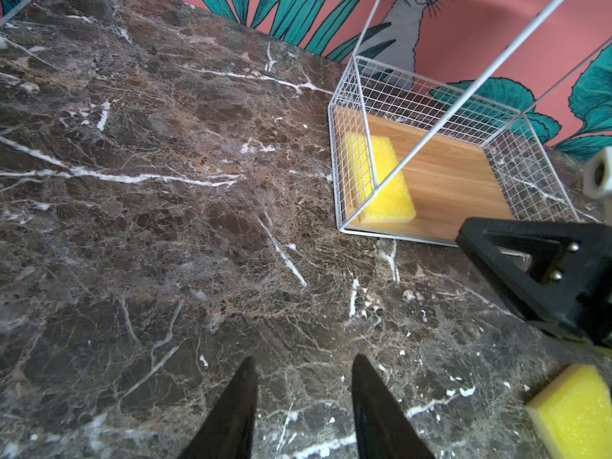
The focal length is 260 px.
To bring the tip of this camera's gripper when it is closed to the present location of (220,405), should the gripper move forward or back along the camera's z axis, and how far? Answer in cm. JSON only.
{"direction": "back", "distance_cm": 2.4}

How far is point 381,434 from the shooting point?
0.214 feet

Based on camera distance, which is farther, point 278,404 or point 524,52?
point 524,52

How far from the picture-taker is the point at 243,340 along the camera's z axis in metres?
0.225

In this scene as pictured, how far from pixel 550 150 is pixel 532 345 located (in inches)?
18.48

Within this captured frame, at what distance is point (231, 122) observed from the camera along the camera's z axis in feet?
1.052

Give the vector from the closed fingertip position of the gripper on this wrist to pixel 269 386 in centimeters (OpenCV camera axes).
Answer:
(-2.8, 7.3, 12.2)

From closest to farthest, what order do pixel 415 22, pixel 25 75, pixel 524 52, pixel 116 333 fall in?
pixel 116 333, pixel 25 75, pixel 415 22, pixel 524 52

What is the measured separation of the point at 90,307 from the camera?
20.2cm

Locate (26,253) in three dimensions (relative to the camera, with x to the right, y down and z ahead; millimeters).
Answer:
(-222, 18, 202)

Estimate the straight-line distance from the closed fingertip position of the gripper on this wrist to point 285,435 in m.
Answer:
0.152

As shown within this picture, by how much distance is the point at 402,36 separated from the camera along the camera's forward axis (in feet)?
1.481

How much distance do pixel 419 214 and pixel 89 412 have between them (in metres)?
0.364

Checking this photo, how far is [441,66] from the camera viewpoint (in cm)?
49.3

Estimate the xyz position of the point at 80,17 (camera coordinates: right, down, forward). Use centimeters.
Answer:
(-28.6, -25.2, 31.3)

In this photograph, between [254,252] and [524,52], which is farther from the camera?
[524,52]

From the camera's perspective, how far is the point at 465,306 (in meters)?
0.320

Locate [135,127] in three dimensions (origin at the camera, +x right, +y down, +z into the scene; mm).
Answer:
(-187, -105, 277)

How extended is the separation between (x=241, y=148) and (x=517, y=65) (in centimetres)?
54.7

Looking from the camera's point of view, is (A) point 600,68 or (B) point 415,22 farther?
(A) point 600,68

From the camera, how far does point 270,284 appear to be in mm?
253

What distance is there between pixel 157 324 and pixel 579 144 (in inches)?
36.01

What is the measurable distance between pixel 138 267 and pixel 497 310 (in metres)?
0.410

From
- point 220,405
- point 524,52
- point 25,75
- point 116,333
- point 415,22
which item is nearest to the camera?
point 220,405

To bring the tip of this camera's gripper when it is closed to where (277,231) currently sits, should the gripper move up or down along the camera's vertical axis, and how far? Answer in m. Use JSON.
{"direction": "up", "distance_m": 0.047}

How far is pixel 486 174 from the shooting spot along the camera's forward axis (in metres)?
0.430

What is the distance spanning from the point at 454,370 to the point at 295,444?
182mm
